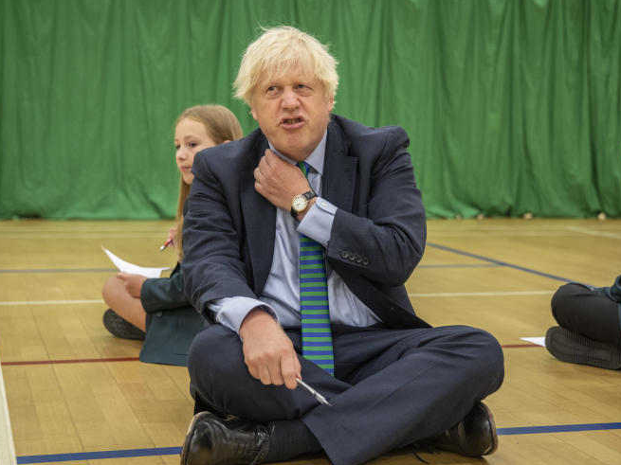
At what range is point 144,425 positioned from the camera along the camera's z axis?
87.5 inches

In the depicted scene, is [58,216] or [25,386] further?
[58,216]

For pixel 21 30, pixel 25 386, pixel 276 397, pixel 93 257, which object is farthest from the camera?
pixel 21 30

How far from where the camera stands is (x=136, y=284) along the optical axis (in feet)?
9.95

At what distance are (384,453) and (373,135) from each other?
0.71 meters

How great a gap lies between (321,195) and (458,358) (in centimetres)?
47

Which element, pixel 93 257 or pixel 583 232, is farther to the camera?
pixel 583 232

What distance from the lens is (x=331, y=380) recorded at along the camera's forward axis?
1.94 metres

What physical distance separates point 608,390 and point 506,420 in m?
0.48

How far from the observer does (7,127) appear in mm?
6991

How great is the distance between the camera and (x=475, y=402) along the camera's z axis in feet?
6.45

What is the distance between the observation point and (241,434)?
188 centimetres

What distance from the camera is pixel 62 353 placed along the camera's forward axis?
2.97 meters

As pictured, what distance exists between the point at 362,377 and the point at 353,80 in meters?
5.94

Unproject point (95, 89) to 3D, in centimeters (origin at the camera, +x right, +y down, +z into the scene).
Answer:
(-166, -111, 715)

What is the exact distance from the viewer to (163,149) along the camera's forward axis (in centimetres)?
731

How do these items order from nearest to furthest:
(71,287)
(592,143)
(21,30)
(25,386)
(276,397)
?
(276,397) < (25,386) < (71,287) < (21,30) < (592,143)

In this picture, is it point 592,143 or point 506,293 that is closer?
point 506,293

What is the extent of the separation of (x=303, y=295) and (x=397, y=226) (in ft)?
0.83

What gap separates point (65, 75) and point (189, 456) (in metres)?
5.76

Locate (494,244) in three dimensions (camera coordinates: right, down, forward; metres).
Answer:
(1.25, 0.08, 6.25)

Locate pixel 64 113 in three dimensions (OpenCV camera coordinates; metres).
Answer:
(-1.89, -0.92, 7.12)

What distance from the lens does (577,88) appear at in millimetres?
8268
